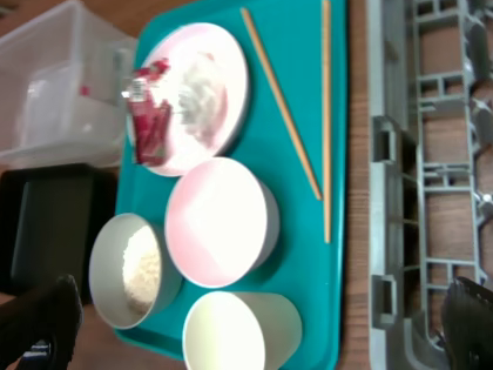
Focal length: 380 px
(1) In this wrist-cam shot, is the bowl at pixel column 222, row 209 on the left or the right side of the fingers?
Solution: left
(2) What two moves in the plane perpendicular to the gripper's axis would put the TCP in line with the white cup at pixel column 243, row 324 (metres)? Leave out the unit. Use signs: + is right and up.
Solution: -0.013, -0.163
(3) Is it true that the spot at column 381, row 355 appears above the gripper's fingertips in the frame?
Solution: no
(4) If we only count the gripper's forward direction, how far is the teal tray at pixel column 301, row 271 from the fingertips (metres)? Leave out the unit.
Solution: 0.203
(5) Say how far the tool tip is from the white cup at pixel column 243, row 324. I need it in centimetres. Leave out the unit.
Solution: 21.3
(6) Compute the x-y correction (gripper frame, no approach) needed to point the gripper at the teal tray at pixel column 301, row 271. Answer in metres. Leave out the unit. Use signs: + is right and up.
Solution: 0.037, -0.169
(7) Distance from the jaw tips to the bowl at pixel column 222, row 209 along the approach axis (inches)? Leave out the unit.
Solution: 10.5
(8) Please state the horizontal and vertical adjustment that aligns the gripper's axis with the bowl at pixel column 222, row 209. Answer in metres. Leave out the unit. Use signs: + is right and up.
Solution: -0.040, -0.144
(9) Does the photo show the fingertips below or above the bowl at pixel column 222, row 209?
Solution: below
